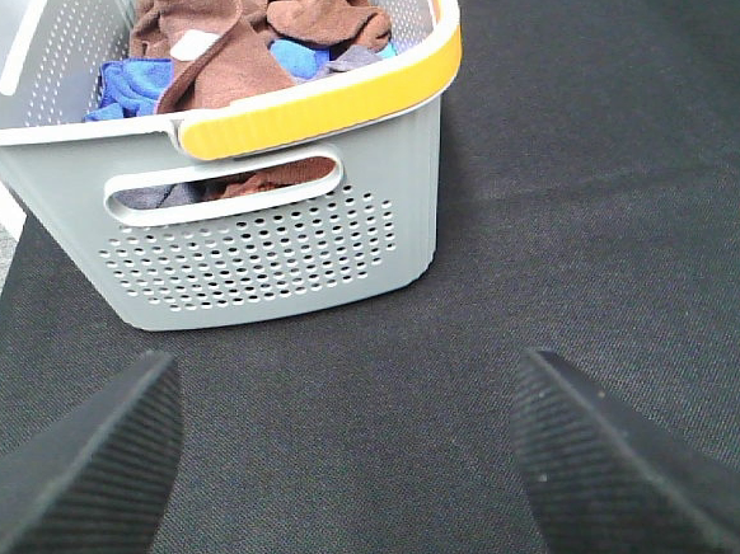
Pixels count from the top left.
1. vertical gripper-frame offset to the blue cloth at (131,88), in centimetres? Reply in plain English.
Shift 0.2 centimeters up to line up.
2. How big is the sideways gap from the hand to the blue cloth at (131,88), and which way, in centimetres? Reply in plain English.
Probably 16.0 centimeters left.
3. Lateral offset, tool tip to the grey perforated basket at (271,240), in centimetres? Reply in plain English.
Roughly 3.8 centimeters left.
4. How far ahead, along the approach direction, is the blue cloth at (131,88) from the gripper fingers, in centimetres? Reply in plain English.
40.0 centimeters or so.
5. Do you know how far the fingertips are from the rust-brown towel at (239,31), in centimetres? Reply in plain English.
About 40.3 centimeters from the rust-brown towel at (239,31).
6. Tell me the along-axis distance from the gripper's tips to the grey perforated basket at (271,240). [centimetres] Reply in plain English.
I'd say 22.2 centimeters.
